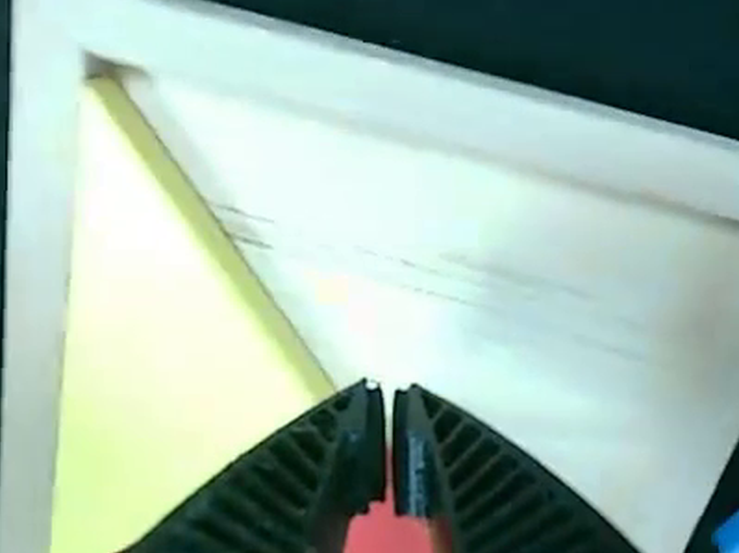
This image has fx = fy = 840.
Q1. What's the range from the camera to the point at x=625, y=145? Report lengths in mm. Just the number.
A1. 120

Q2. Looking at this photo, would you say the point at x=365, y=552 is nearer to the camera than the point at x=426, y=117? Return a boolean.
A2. false

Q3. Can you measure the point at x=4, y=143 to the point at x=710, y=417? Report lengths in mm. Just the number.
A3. 121

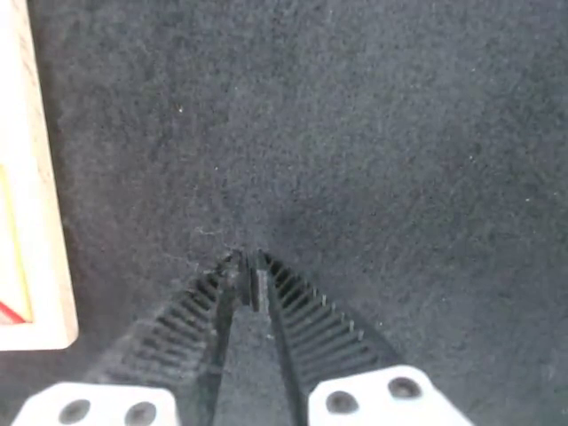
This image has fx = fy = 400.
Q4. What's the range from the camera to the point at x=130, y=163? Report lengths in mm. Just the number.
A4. 136

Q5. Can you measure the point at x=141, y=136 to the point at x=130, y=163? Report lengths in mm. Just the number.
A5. 10

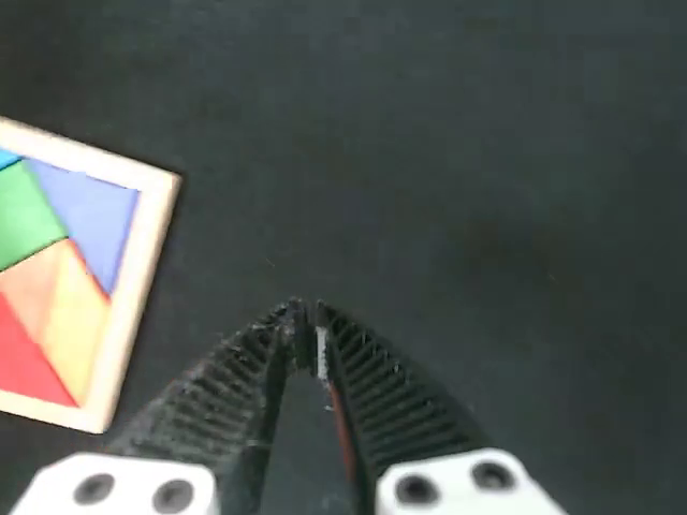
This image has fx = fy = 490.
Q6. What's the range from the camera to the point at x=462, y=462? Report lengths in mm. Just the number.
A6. 79

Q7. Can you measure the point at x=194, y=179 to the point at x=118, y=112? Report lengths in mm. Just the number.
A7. 42

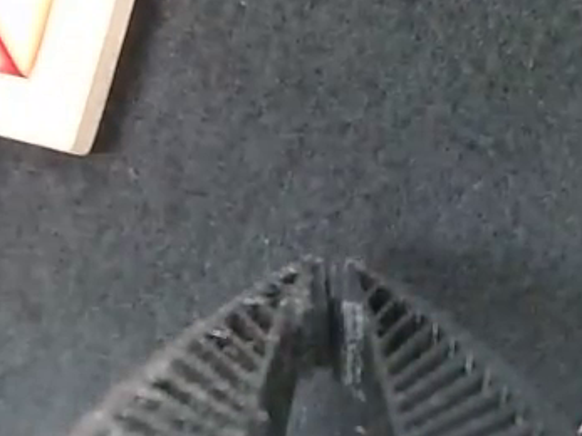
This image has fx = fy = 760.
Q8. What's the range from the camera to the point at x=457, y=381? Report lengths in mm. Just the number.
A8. 98

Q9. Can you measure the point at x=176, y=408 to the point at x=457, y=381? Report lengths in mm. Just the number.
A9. 35

